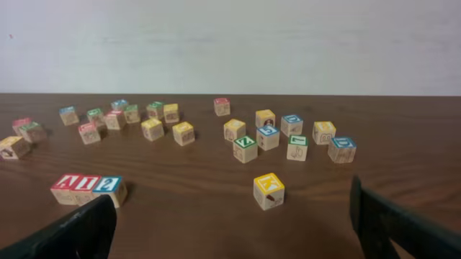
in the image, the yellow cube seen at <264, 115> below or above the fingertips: above
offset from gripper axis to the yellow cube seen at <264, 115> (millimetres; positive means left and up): -68, -95
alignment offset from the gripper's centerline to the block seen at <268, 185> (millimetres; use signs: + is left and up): -50, -118
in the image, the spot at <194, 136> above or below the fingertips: above
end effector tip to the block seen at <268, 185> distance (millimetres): 210
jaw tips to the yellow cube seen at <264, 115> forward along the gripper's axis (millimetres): 354
